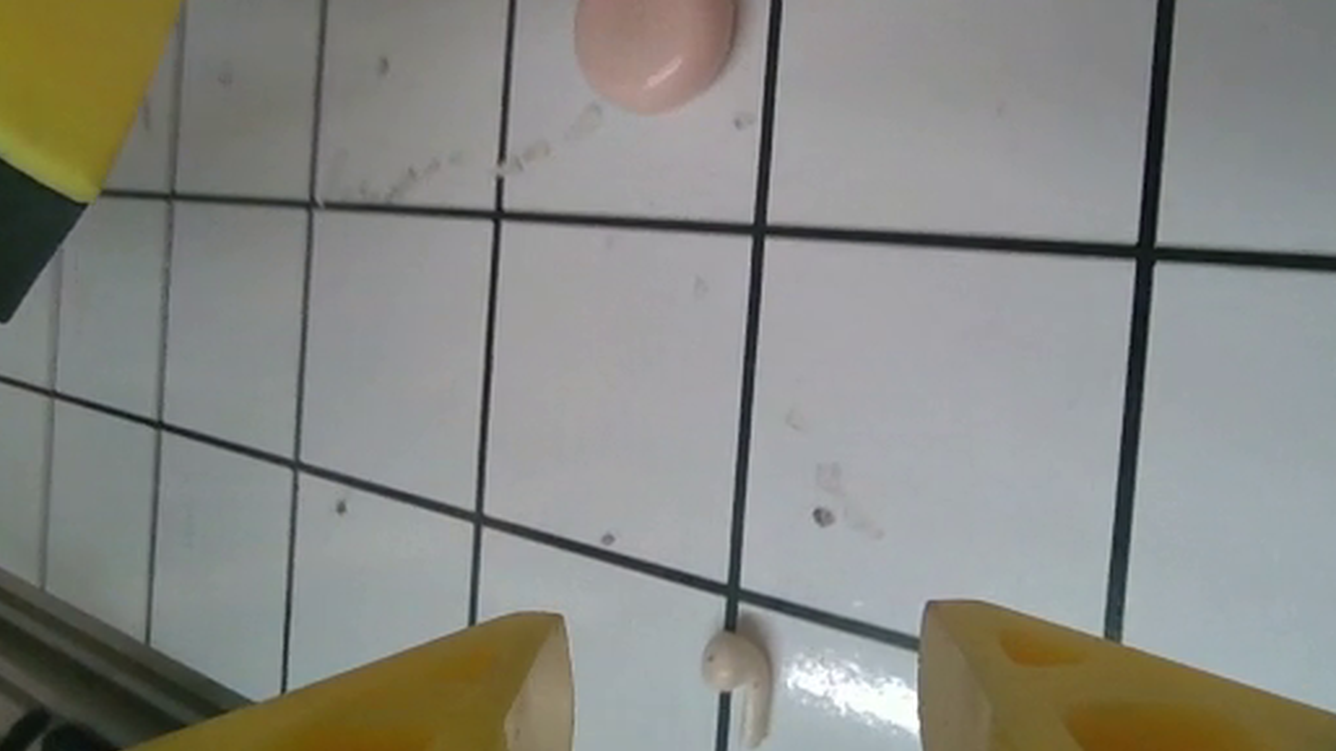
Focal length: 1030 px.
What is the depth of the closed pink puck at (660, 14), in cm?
30.1
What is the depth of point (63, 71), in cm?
13.3
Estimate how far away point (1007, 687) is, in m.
0.072
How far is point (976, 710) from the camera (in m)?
0.073
